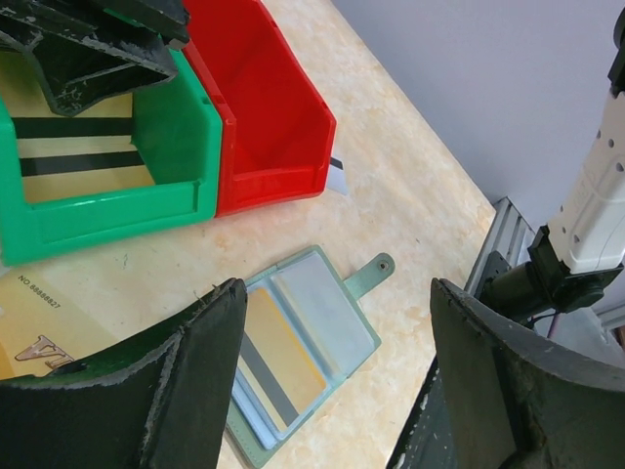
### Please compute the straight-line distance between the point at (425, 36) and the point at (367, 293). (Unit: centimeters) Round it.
53 cm

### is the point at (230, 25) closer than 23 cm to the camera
No

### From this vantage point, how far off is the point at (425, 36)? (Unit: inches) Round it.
28 in

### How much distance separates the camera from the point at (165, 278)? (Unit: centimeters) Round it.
28 cm

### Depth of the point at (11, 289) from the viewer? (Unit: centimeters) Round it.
22 cm

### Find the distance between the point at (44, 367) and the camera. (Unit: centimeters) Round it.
22 cm

